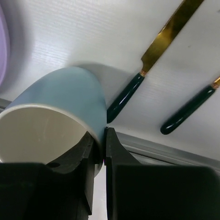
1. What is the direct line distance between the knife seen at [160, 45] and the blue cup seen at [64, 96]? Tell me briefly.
Just about 11.8 cm.
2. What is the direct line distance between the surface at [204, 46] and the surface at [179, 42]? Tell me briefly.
Just about 2.6 cm.
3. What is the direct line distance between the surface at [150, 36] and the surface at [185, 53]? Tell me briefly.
Just about 4.1 cm.
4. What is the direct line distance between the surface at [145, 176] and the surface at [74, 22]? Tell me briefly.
Just about 19.0 cm.
